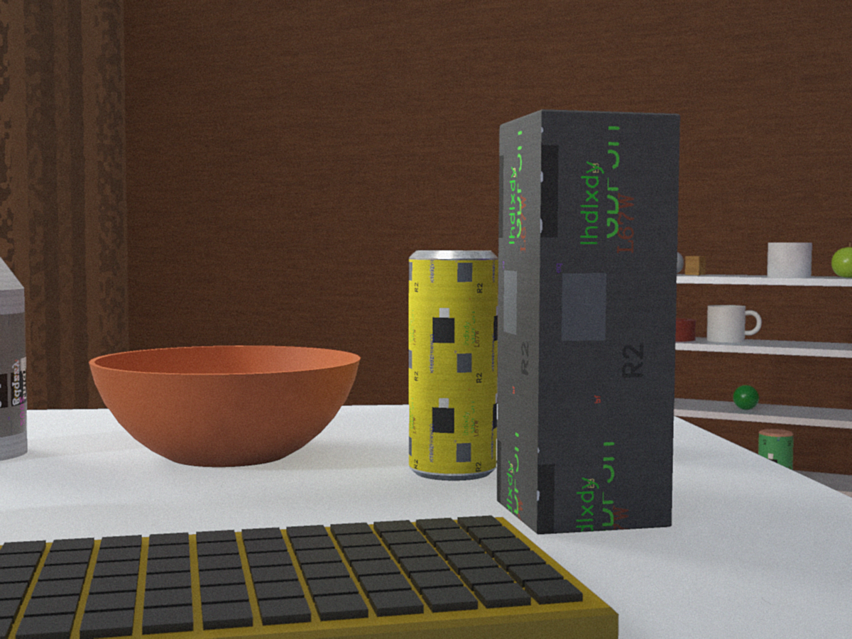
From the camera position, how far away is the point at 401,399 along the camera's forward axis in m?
4.56

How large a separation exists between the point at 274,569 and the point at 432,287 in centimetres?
25.4

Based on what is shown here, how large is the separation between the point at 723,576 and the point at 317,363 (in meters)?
0.38

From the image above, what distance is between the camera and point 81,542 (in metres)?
0.44

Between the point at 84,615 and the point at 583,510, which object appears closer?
the point at 84,615

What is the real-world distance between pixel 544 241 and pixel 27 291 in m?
4.45

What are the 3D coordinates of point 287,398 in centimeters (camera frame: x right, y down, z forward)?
(-8.2, 4.7, 63.5)

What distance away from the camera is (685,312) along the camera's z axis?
4.02m

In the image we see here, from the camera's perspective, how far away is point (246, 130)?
15.782 feet

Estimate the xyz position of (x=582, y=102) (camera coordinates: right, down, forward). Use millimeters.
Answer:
(600, -831, 4137)

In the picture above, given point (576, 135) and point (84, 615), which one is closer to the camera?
point (84, 615)

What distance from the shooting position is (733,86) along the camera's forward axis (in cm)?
389.1

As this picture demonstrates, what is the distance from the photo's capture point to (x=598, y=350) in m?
0.52

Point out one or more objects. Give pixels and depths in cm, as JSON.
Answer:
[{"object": "can", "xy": [453, 364], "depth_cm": 62.3}]

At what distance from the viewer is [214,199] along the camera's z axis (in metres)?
4.91

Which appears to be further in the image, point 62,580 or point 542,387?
point 542,387

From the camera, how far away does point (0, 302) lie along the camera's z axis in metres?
0.68

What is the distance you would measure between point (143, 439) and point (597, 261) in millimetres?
309
